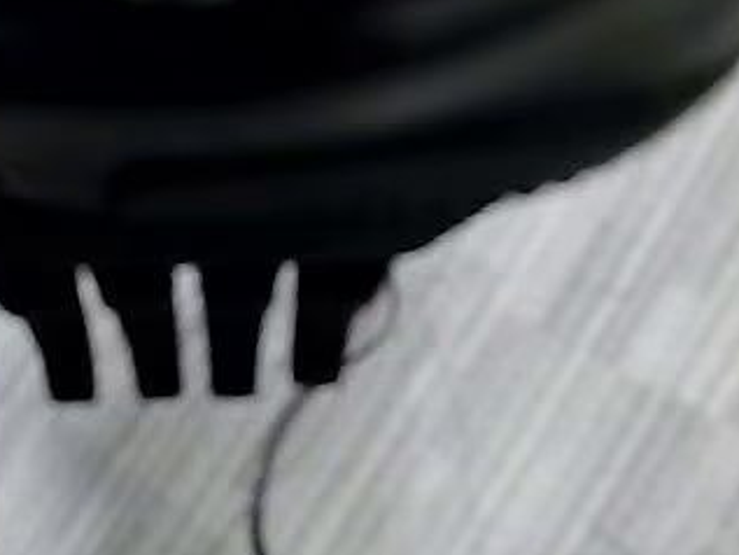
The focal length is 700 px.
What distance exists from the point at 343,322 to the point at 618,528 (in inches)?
20.34

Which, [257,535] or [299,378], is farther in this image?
[257,535]

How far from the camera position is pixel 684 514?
0.577 metres

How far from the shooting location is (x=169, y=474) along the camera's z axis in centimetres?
56.7

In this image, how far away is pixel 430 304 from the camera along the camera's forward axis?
621 millimetres

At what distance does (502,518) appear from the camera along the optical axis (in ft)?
1.870

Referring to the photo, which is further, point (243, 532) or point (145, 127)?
point (243, 532)

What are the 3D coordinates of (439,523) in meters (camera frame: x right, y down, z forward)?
(0.057, 0.196, 0.567)

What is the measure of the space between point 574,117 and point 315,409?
1.769 feet

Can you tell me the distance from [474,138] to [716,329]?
0.611 metres

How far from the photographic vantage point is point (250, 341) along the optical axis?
119 millimetres

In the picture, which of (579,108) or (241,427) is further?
(241,427)

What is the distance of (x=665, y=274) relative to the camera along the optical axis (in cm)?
63.3

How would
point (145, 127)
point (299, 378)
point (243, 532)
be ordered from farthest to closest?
point (243, 532), point (299, 378), point (145, 127)

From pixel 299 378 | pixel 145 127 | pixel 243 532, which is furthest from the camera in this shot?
pixel 243 532

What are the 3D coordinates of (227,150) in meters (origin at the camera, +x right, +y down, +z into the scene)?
(-0.012, -0.011, 0.063)

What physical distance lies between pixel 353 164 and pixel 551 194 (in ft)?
1.976

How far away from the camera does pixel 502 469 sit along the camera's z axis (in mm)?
581

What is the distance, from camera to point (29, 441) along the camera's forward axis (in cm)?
57.1

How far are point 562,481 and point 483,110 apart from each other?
56.2 cm

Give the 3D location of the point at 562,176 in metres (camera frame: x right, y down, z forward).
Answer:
(0.019, -0.010, 0.082)

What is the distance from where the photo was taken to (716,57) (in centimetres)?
8.6
